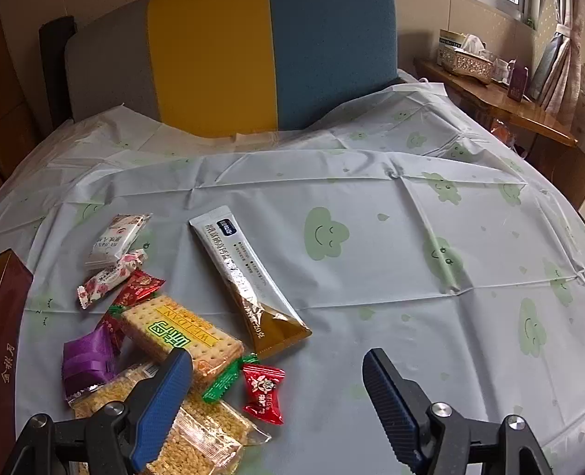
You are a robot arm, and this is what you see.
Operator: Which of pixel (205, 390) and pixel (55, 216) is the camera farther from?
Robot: pixel (55, 216)
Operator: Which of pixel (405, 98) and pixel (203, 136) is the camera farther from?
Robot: pixel (203, 136)
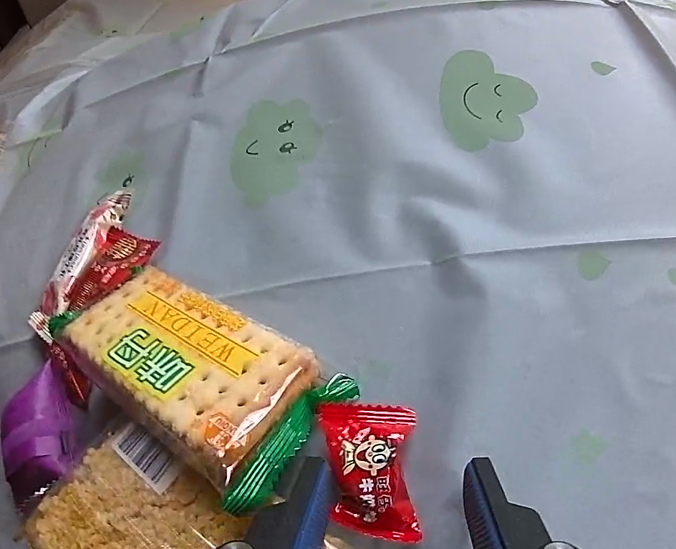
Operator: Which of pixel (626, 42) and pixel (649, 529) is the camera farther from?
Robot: pixel (626, 42)
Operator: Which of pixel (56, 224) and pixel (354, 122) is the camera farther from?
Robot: pixel (56, 224)
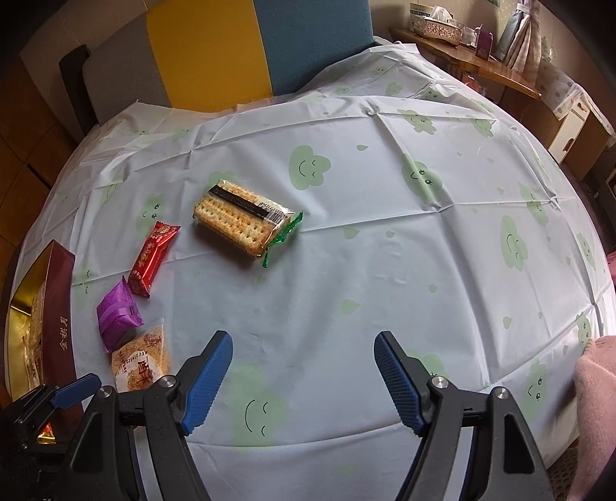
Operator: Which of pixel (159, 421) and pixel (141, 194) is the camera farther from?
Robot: pixel (141, 194)
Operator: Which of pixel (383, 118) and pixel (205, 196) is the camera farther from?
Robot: pixel (383, 118)
